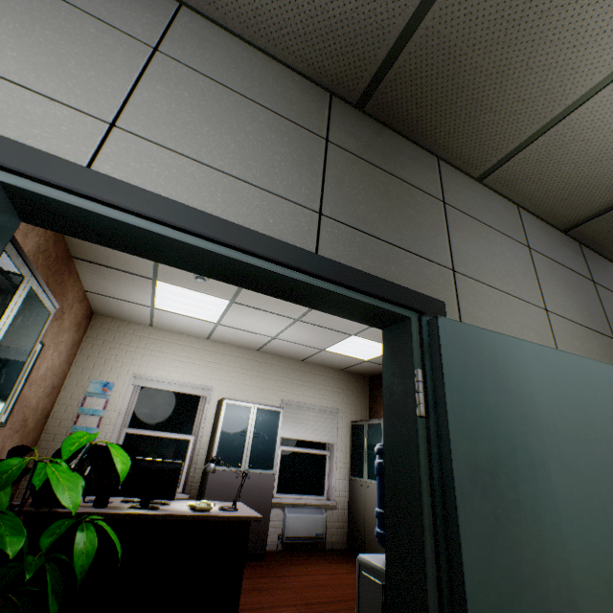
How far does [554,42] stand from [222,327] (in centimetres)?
484

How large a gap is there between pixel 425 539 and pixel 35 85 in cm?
195

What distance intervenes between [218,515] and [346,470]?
385 cm

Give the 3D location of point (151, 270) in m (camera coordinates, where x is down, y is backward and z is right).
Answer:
(-0.43, -3.70, -1.86)

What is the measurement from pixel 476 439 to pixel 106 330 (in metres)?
5.74

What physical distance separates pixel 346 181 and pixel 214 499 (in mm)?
4908

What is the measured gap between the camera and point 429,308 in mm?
1411

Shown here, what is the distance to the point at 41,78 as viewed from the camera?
100 centimetres

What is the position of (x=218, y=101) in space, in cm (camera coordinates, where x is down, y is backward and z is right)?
(-89, -132, -38)

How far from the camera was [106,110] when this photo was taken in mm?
1064

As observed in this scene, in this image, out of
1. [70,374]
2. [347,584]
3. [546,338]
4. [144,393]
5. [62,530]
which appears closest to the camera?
[546,338]

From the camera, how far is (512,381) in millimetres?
1316

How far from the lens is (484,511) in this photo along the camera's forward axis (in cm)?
103

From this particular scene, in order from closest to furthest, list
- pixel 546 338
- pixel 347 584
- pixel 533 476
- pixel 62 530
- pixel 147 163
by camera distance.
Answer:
pixel 147 163, pixel 533 476, pixel 546 338, pixel 62 530, pixel 347 584

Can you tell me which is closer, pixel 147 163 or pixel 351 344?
pixel 147 163

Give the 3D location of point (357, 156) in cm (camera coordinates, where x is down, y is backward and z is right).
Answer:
(-80, -163, 27)

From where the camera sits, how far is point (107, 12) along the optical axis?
1.22m

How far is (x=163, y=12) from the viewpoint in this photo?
4.47 feet

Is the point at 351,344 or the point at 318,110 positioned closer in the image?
the point at 318,110

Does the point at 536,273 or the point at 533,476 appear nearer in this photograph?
the point at 533,476

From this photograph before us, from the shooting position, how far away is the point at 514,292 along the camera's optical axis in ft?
6.06

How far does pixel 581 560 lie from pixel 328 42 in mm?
2411

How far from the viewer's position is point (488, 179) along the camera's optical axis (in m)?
2.12
